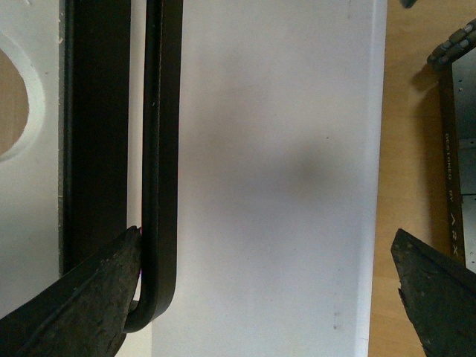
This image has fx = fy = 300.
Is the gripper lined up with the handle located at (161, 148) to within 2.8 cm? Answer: No.
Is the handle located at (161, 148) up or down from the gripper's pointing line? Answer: Up.
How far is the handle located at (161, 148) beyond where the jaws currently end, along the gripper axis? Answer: 0.6 cm.
